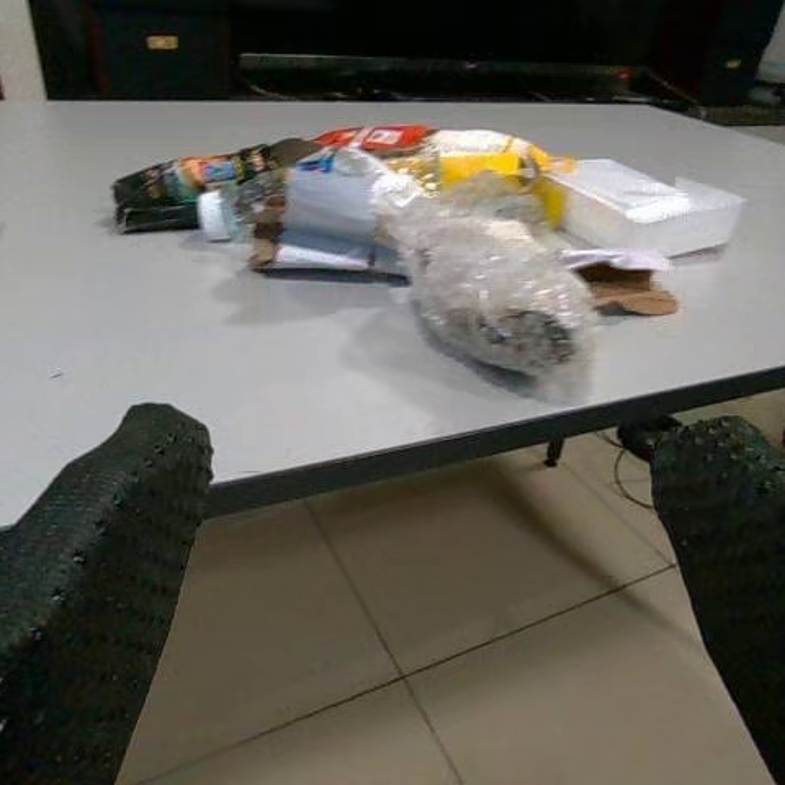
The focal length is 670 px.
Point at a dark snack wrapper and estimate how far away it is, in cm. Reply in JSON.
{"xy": [182, 175], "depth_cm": 42.8}
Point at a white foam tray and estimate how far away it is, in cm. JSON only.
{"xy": [646, 200], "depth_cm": 46.4}
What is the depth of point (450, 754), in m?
0.848
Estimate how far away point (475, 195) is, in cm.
36.0
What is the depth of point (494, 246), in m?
0.308
